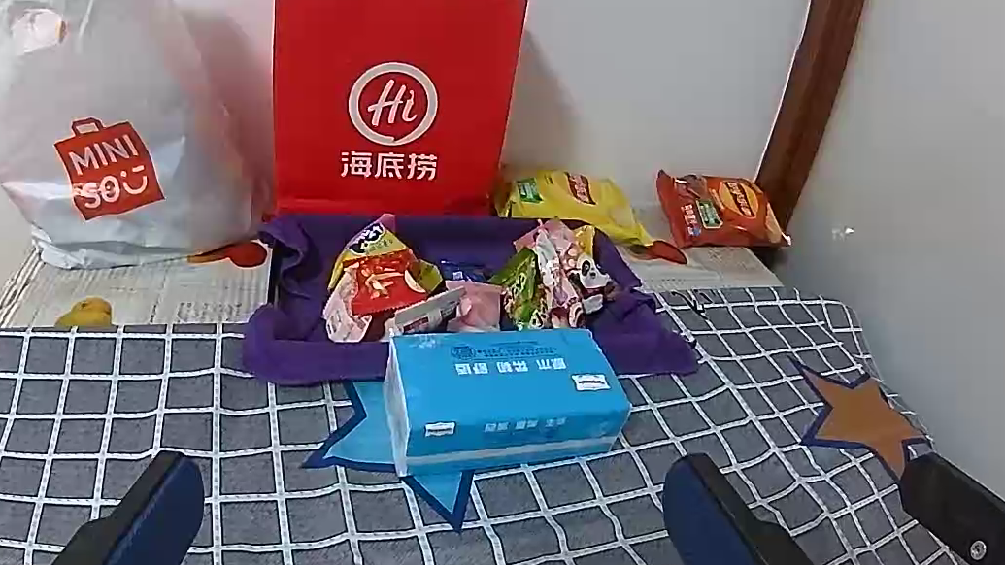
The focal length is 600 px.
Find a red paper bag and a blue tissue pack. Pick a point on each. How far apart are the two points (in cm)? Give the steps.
Red paper bag: at (392, 72), depth: about 53.0 cm
Blue tissue pack: at (468, 400), depth: about 37.5 cm
Offset in the image plane: about 28.0 cm
Depth offset = 53.0 - 37.5 = 15.5 cm
Distance = sqrt(offset in the image plane^2 + depth offset^2) = sqrt(28.0^2 + 15.5^2) = 32.0 cm
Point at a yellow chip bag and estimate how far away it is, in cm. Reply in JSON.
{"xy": [549, 194], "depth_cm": 67.3}
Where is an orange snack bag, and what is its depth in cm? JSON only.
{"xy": [705, 208], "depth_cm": 72.0}
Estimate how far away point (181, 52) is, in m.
0.467
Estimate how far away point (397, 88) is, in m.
0.540
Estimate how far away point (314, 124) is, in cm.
55.0
